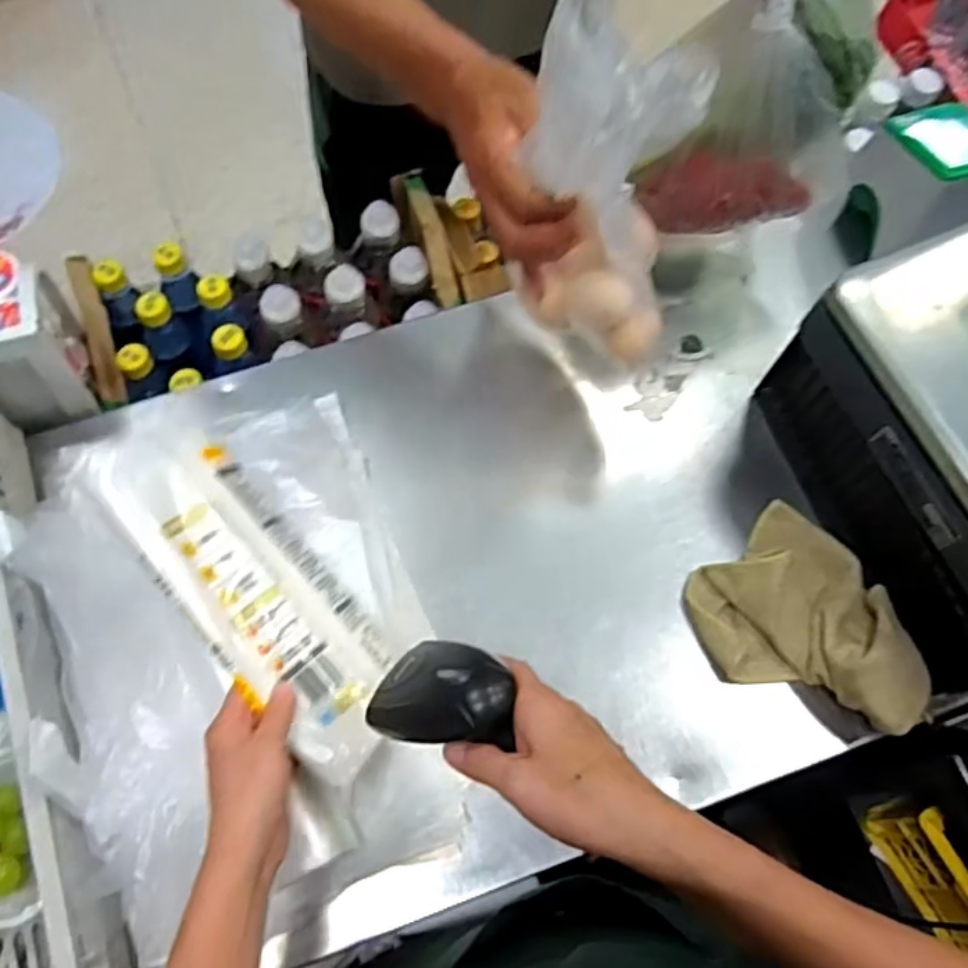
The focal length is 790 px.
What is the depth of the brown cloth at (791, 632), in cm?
64.6
